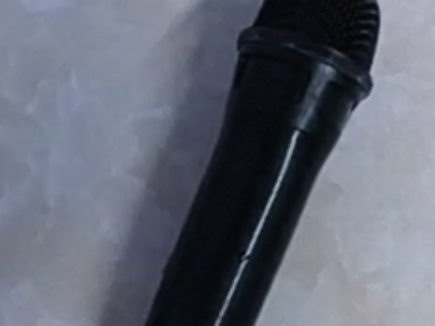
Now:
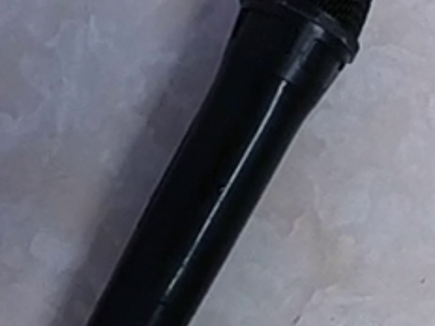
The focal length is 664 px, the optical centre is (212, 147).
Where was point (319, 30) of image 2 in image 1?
[332, 72]
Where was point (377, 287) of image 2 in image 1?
out of view
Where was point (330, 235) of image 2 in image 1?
[357, 283]
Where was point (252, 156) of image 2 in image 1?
[272, 216]
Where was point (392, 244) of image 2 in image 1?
[422, 285]
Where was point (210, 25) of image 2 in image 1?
[203, 71]
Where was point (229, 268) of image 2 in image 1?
out of view
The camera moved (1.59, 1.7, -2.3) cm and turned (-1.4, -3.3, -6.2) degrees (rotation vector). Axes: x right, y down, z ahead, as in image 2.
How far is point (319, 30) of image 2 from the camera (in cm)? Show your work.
Match in image 1: (332, 72)
Lens distortion: small
Without the rotation = (332, 72) rotated by (1.4, 3.3, 6.2) degrees = (381, 70)
Parallax in x = 381 - 319 = 62 px
Pixels from centre = 381 - 212 = 169 px
Depth = (focal length * move right - pixels from centre * move ahead) / parallax = (664 * 1.59 - 169 * (-2.3)) / 62 = (1055.76 - (-388.7)) / 62 = 1444.46 / 62 = 23.3 cm
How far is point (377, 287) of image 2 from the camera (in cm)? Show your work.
Match in image 1: out of view, so can't triangulate
Depth by eye: about 26.6 cm
